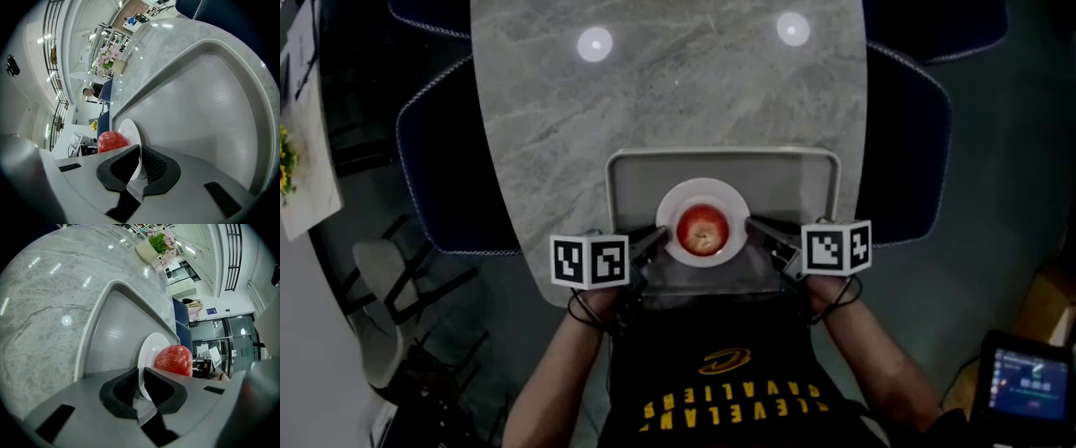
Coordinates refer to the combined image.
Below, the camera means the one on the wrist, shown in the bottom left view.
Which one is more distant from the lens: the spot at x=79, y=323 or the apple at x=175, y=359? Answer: the apple at x=175, y=359
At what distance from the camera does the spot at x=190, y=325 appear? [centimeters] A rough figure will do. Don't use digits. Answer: two hundred forty-five centimetres
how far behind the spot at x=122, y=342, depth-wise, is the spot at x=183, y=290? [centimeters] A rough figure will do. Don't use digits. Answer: two hundred sixty-two centimetres
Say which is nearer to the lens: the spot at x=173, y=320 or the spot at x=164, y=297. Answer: the spot at x=164, y=297
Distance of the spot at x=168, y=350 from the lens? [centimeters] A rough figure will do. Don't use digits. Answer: thirteen centimetres
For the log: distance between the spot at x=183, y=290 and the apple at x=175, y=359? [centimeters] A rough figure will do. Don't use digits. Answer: four hundred thirteen centimetres
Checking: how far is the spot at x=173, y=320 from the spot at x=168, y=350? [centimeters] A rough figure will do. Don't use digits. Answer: thirty-five centimetres
